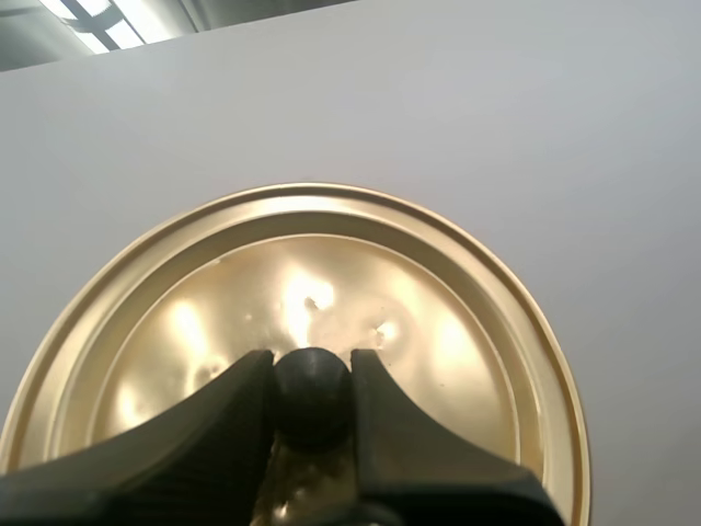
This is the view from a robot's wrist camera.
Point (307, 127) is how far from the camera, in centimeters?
About 35.4 centimeters.
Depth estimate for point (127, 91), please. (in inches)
It's 15.4 inches away.
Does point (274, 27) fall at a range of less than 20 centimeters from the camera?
Nope
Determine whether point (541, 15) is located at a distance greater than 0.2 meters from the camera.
Yep
